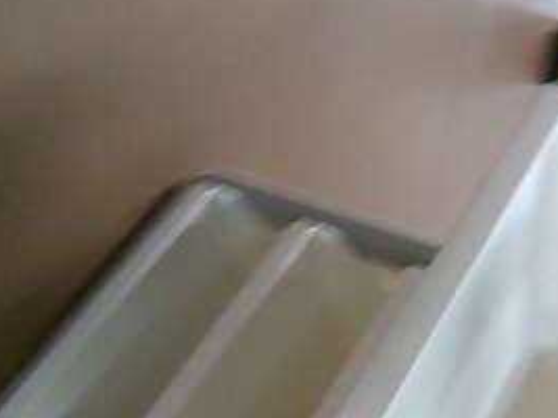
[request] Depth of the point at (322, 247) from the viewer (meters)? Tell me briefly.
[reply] Seen from the camera, the point at (322, 247) lies at a depth of 0.430m.
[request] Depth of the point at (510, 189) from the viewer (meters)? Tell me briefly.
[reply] Seen from the camera, the point at (510, 189) lies at a depth of 0.284m.
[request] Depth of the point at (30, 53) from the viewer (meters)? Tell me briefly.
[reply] Seen from the camera, the point at (30, 53) lies at a depth of 0.375m.
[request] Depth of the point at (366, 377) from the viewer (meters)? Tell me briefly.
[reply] Seen from the camera, the point at (366, 377) lies at a depth of 0.241m.
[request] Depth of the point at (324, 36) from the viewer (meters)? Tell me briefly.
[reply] Seen from the camera, the point at (324, 36) lies at a depth of 0.570m.
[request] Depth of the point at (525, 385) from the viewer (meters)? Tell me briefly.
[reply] Seen from the camera, the point at (525, 385) lies at a depth of 0.375m.
